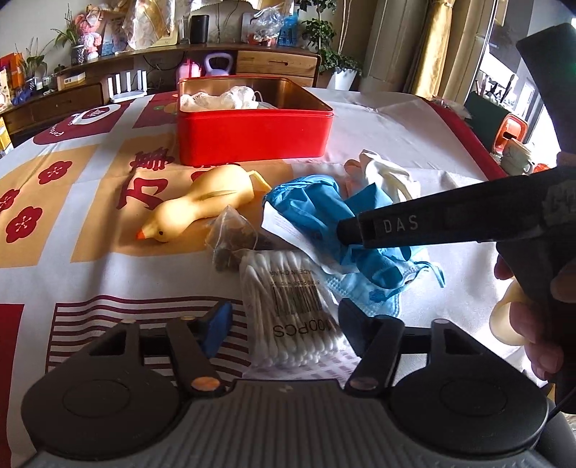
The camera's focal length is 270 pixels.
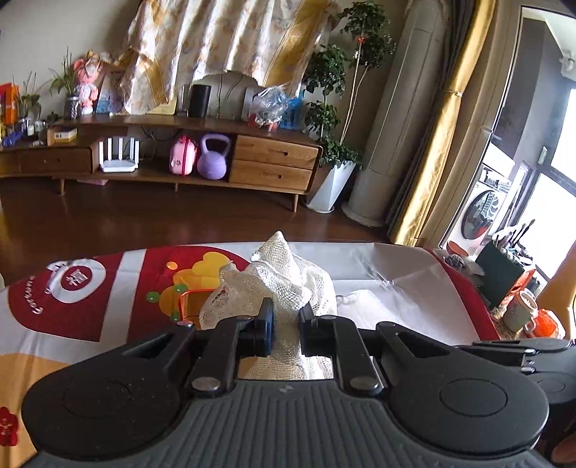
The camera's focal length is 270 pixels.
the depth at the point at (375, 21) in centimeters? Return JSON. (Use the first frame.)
{"estimate_cm": 130.4}
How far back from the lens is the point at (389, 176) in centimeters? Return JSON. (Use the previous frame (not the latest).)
{"estimate_cm": 24.6}
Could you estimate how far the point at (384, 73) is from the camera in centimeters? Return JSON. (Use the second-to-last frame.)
{"estimate_cm": 147.4}
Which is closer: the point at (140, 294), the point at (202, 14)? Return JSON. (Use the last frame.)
{"estimate": "point at (140, 294)"}
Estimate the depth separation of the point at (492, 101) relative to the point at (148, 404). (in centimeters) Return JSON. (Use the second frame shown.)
{"estimate_cm": 111.3}
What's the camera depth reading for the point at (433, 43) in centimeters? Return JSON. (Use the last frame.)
{"estimate_cm": 114.8}
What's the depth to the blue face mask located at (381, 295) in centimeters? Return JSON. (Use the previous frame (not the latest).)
{"estimate_cm": 15.7}
